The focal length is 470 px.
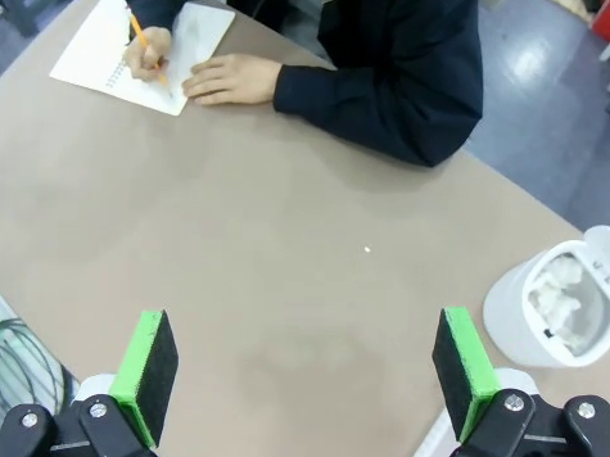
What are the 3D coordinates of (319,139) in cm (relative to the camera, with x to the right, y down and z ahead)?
(1.9, -12.7, 66.1)

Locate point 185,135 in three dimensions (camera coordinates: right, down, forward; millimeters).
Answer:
(-178, -136, 670)

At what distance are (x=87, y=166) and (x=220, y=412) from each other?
408 millimetres

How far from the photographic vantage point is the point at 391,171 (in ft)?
2.117

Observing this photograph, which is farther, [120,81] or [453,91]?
[120,81]

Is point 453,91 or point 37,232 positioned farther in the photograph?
point 37,232

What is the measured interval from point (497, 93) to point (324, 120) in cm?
134.1

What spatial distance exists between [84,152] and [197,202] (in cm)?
21.2

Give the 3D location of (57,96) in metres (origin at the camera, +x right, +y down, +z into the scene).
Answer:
(-0.425, -0.217, 0.700)

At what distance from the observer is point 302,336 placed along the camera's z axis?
0.590 m

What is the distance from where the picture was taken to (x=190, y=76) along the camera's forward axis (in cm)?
69.3

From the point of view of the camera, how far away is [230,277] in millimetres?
613

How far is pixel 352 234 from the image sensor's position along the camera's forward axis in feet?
2.043

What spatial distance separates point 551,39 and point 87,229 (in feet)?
6.524

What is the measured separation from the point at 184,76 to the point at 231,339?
405 millimetres

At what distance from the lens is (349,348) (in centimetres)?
58.3

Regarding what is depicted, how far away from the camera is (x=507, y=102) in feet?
5.486

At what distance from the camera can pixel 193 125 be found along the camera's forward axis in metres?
0.674

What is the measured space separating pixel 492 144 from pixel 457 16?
1200mm

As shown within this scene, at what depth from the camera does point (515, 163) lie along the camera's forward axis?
62.90 inches

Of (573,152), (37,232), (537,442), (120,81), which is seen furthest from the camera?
(573,152)

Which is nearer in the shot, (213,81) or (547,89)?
(213,81)

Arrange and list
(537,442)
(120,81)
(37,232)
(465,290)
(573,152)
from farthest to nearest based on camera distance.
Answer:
1. (573,152)
2. (120,81)
3. (37,232)
4. (465,290)
5. (537,442)
